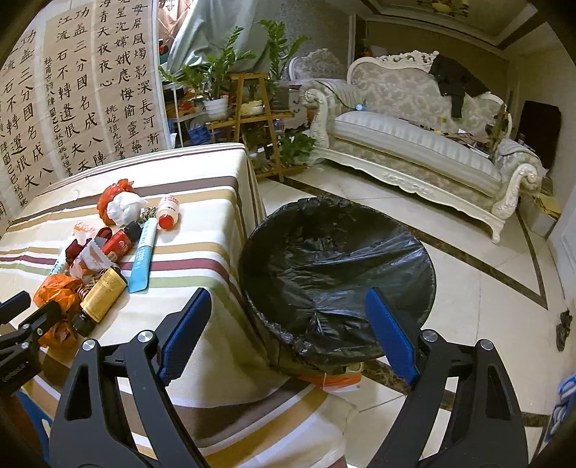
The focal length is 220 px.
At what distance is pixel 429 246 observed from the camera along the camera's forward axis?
3.549 ft

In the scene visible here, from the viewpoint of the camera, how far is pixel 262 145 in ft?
4.657

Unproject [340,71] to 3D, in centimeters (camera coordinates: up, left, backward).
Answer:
(279.5, -88.5, -302.2)

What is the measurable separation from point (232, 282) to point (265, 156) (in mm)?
1384

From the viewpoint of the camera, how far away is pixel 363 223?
382 mm

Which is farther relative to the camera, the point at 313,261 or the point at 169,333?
the point at 313,261

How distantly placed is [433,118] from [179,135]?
6.428ft

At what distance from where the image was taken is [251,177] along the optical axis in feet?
1.492

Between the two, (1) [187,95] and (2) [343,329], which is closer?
(2) [343,329]

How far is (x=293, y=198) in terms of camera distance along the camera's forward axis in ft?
4.587

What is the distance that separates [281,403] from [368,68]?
7.668 ft

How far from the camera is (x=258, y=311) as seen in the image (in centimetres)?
22.6

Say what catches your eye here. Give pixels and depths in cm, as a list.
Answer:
- blue tube [143,257]: 17.7 cm
- black-lined bin [336,277]: 33.9 cm

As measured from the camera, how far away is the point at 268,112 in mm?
1197

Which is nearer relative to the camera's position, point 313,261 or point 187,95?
point 313,261

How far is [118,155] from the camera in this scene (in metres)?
0.817

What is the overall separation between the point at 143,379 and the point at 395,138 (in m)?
1.512

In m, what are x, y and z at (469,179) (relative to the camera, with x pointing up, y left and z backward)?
(0.333, -1.119, -1.010)
